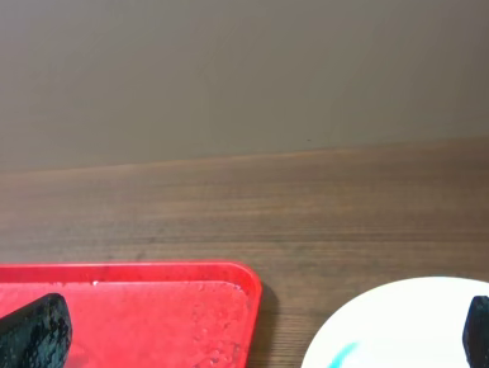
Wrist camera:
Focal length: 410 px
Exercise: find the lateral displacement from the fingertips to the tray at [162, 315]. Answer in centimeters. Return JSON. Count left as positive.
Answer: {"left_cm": 9.4}
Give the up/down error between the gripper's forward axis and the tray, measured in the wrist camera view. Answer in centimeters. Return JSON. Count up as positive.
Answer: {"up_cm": -20.3}
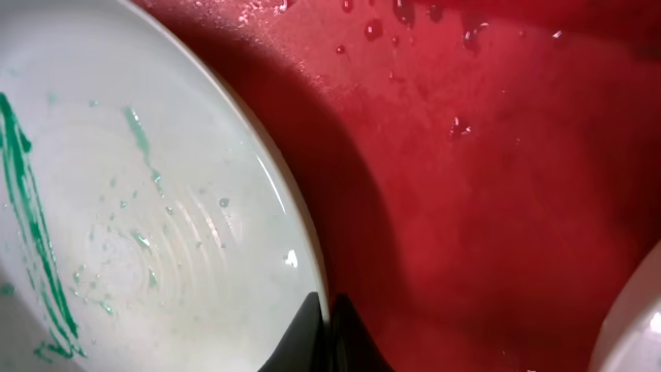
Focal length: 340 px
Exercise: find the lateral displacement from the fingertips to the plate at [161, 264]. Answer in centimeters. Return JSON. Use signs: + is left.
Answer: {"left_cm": 5.6}
